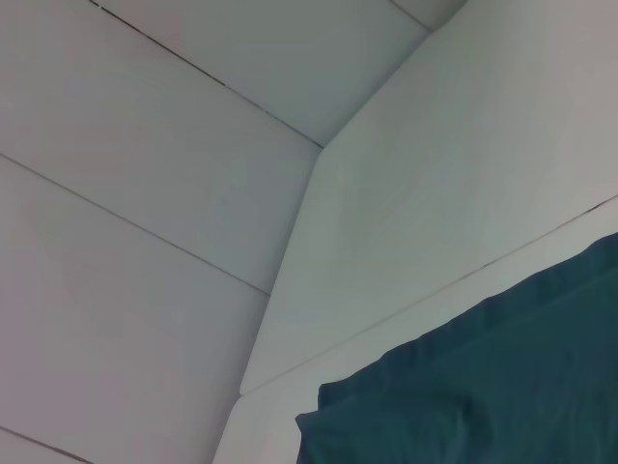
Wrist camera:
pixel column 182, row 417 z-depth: 98 centimetres
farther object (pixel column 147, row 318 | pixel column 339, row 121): pixel column 339, row 121
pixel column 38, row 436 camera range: 88 centimetres
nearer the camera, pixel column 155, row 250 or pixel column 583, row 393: pixel column 583, row 393
